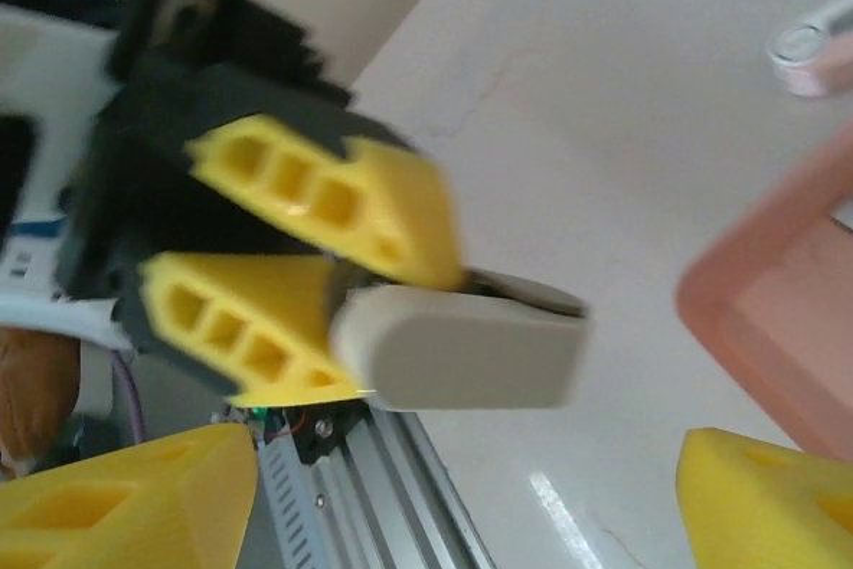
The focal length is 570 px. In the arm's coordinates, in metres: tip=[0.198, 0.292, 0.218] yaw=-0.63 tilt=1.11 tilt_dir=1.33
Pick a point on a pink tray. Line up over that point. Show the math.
Pink tray: at (796, 301)
Going straight down, the gripper lands at: (765, 521)
Error right in the picture ~ 0.034 m
Error up in the picture ~ 0.092 m
Picture right, in the arm's axes = (cos(yaw), sin(yaw)) = (cos(-0.63), sin(-0.63)) = (0.808, -0.589)
Picture up, in the arm's axes = (-sin(yaw), cos(yaw)) = (0.589, 0.808)
Move = error right * picture right + error up * picture up = 0.034 * (0.808, -0.589) + 0.092 * (0.589, 0.808) = (0.082, 0.054) m
Target = tip + move = (0.198, 0.292) + (0.082, 0.054) = (0.280, 0.346) m
Distance to move = sqrt(0.082**2 + 0.054**2) = 0.098 m
Lined up before the move (within 0.02 m)? 0.098 >= 0.02, so no
